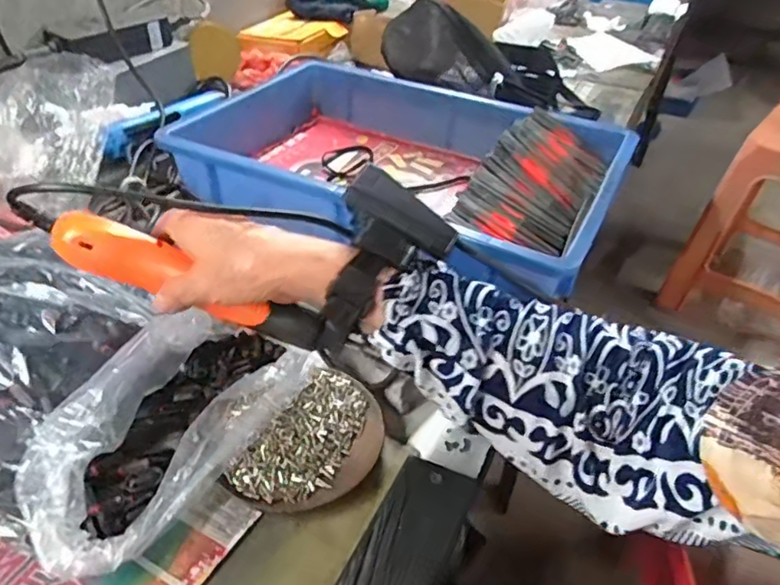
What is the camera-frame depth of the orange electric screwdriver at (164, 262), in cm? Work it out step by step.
Opposite edges: (52, 228), (320, 327)
True size across the line of sight ≈ 19.2 cm
Apparent size = sqrt((320 - 52)^2 + (327 - 228)^2) = 286 px
Focal length ≈ 590 px
Distance = focal length * true size / apparent size = 590 * 19.2 / 286 = 39.6 cm
